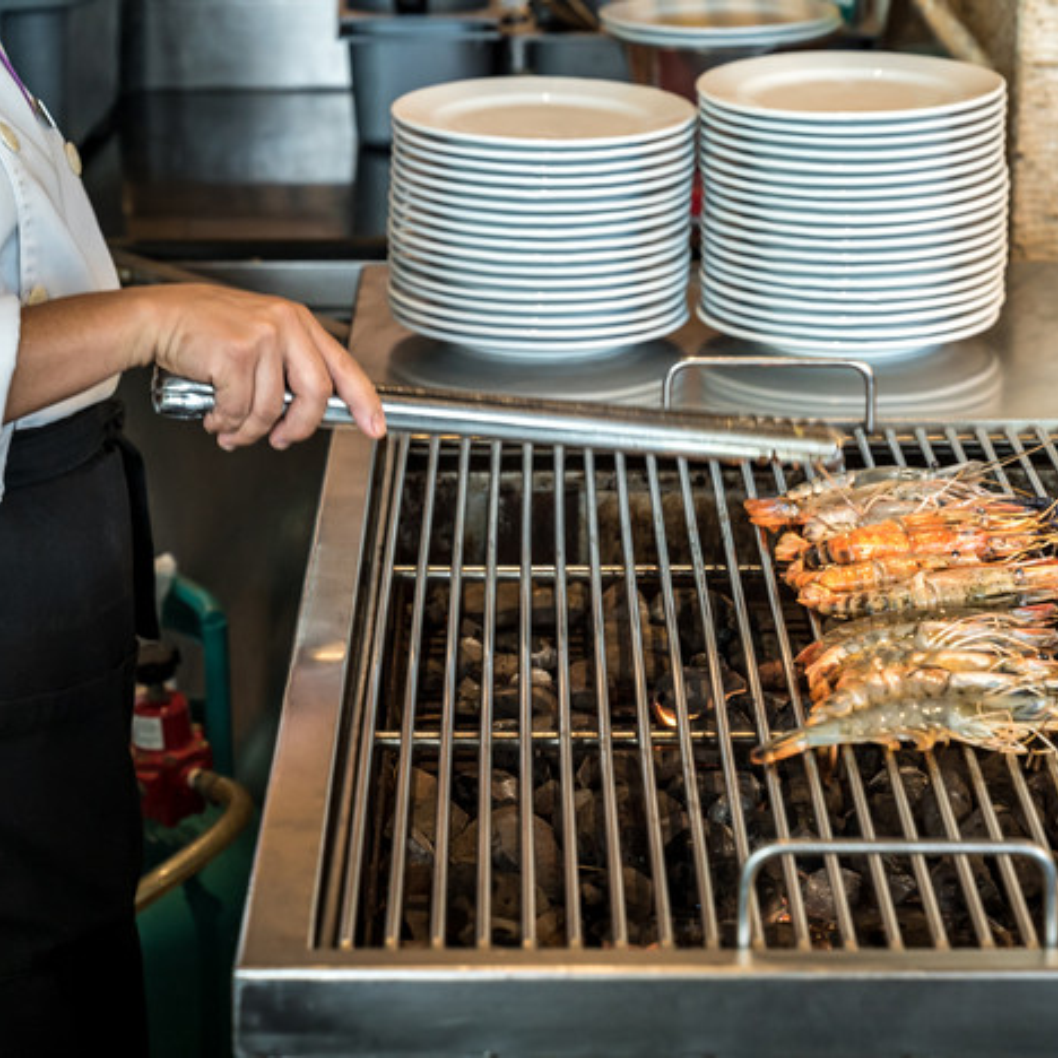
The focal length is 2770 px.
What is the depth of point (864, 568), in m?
1.849
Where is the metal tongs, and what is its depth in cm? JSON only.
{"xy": [554, 423], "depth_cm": 169.4}
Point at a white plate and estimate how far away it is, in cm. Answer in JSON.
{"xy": [846, 188], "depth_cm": 213.9}
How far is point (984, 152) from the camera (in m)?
2.167
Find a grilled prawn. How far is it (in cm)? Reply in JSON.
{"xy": [943, 724], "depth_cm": 168.8}
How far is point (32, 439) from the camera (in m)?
1.891
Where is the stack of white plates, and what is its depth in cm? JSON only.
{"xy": [853, 202], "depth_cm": 214.2}
